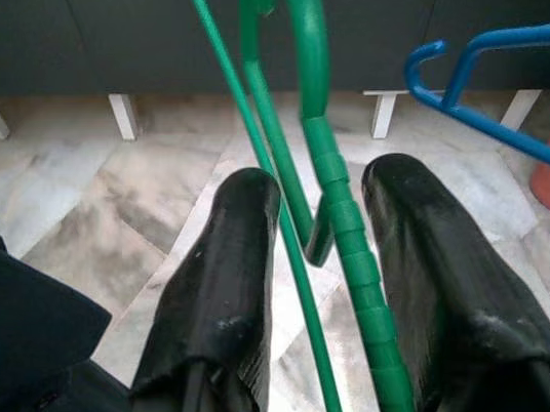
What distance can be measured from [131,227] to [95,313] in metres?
0.847

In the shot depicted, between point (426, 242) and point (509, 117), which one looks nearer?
point (426, 242)

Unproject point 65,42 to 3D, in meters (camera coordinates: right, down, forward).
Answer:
(-0.451, -0.351, 0.875)

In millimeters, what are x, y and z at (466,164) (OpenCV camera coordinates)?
(529, -115, 1144)

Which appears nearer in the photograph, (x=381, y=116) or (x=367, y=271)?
(x=367, y=271)

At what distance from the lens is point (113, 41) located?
876mm

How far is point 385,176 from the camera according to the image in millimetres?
89

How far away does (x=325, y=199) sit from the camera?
86 millimetres

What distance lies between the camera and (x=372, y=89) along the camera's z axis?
38.90 inches

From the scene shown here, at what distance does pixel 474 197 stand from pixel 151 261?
2.709 ft

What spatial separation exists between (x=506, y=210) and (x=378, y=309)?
3.664 feet

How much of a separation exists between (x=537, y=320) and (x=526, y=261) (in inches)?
40.51

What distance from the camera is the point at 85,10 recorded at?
32.60 inches

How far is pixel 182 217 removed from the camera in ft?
3.379

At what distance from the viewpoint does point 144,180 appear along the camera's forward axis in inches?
43.87

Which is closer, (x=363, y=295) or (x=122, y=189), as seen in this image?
(x=363, y=295)

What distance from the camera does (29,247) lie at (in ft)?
3.230

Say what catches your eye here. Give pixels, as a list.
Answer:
- green hanger (325, 175)
